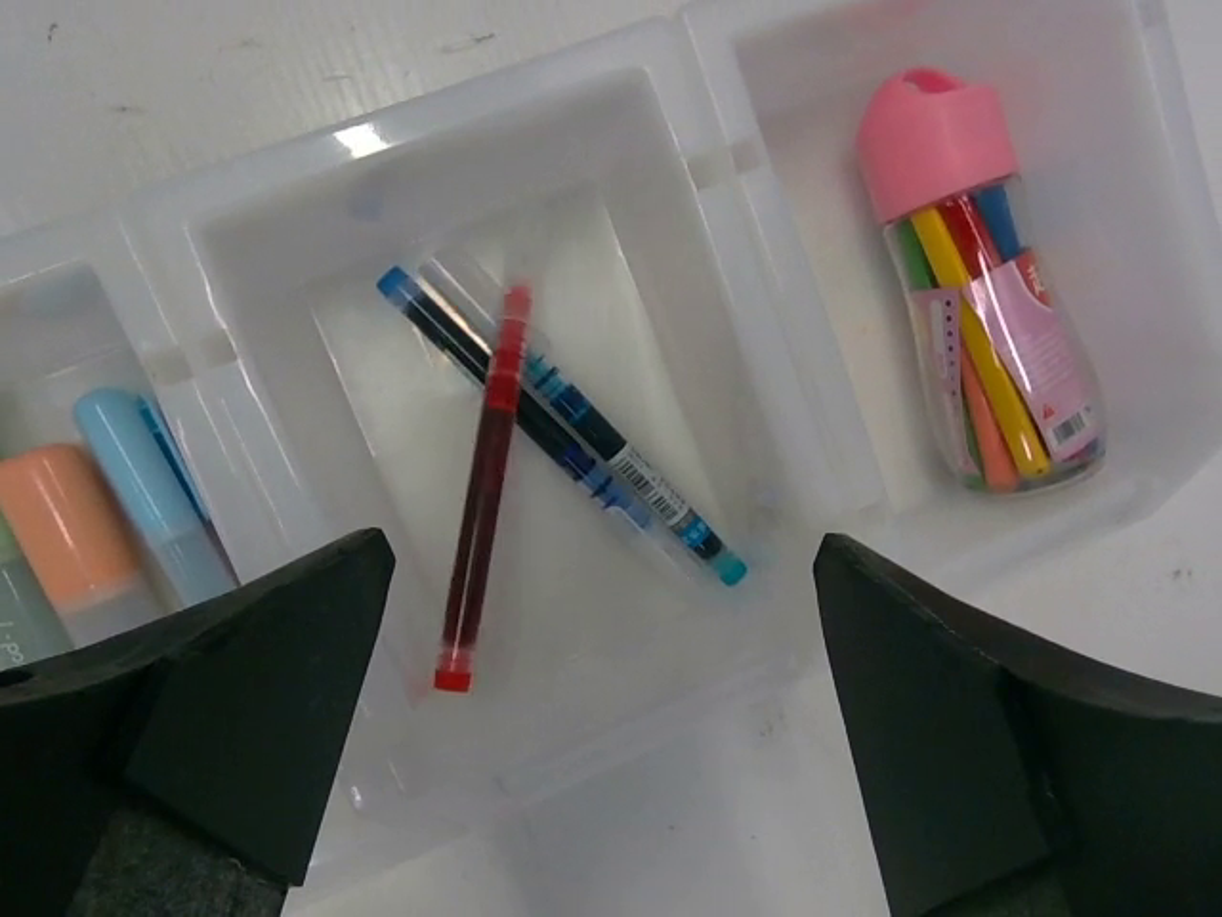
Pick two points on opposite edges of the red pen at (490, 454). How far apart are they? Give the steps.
Actual size ≈ 12.4 cm
Endpoints: (451, 692), (518, 285)
Size in the image = sqrt((518 - 451)^2 + (692 - 285)^2) = 412 px
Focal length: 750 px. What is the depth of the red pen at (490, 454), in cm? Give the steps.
Distance = focal length * actual size / size in the image = 750 * 12.4 / 412 = 22.6 cm
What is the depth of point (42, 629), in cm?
20.9
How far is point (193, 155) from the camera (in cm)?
21.8
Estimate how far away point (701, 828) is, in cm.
26.1
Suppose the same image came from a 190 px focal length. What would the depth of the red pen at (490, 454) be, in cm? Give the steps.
Distance = focal length * actual size / size in the image = 190 * 12.4 / 412 = 5.7 cm
